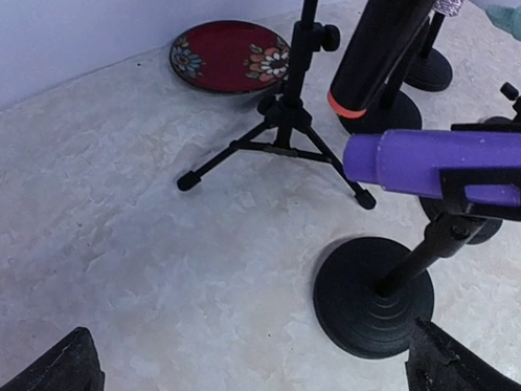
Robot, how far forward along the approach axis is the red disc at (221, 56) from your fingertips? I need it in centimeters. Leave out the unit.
42.9
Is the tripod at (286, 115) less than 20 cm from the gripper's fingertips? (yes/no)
No
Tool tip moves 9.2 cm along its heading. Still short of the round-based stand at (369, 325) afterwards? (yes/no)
Yes
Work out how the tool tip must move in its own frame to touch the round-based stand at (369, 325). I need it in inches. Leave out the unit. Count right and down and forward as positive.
3.9, 6.0, 5.0
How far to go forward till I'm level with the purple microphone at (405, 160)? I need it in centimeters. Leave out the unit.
7.9
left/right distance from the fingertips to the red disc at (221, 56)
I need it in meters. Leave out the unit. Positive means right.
-0.036
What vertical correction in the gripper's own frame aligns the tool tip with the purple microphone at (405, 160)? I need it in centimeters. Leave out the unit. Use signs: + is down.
-2.0
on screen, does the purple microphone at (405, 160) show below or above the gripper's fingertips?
Above
